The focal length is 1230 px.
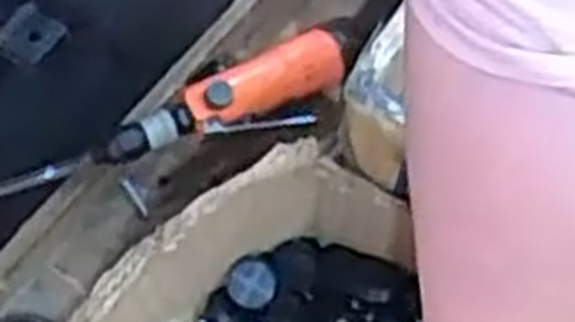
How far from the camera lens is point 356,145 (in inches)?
25.45

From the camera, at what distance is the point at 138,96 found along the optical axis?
826 millimetres

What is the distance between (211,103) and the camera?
0.813 m

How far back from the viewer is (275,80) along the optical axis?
0.834m

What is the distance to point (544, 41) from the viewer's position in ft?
0.985

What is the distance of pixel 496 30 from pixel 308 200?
0.391m

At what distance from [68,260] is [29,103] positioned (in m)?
0.134

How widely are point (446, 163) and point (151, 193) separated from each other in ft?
1.722

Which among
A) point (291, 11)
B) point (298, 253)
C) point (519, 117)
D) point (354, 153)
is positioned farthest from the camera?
point (291, 11)

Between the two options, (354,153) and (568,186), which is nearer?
(568,186)

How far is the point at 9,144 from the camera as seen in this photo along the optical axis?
2.501ft

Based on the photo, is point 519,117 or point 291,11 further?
point 291,11

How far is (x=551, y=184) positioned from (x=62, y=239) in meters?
0.549

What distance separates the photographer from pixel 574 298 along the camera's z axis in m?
0.334

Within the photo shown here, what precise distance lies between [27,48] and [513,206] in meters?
0.333

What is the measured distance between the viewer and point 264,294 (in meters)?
0.704

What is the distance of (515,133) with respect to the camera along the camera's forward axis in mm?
312

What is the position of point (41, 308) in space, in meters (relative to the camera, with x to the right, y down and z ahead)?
(-0.162, 0.097, 0.810)

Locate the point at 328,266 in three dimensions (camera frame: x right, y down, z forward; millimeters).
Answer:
(23, 61, 717)

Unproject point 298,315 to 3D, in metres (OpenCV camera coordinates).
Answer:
(0.006, 0.089, 0.719)

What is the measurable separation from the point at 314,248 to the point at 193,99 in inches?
5.52

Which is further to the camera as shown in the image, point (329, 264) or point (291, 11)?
point (291, 11)

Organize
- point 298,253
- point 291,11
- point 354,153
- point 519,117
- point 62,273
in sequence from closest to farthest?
point 519,117 → point 354,153 → point 298,253 → point 62,273 → point 291,11
